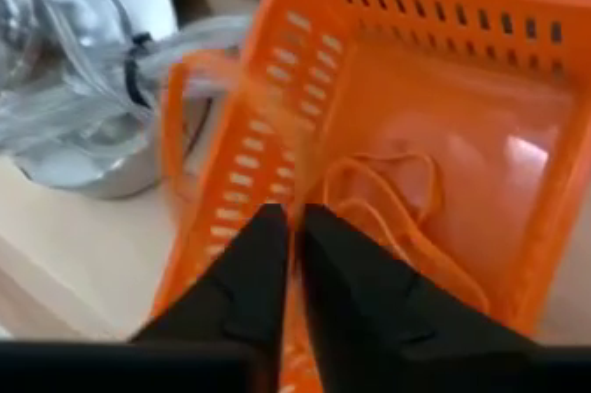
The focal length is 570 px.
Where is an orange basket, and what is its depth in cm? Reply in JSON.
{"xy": [442, 74], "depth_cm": 21.8}
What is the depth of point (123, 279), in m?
0.29
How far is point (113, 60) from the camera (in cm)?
23.8
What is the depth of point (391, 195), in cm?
21.9
